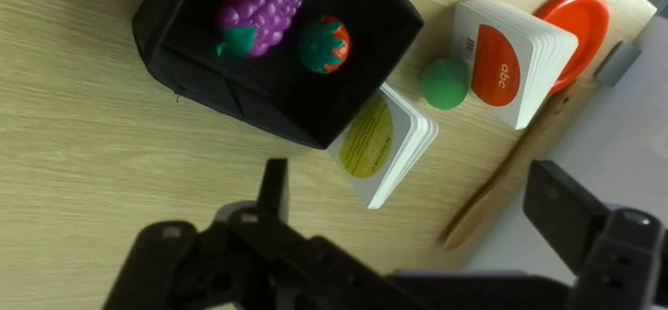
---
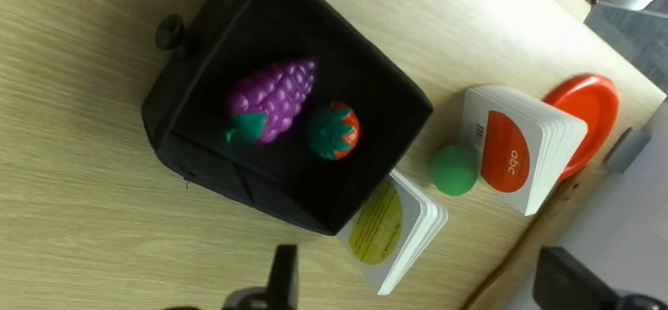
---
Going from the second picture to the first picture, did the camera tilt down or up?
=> down
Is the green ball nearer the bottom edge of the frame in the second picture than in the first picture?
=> yes
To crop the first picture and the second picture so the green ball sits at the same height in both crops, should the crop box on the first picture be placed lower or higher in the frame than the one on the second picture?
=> higher
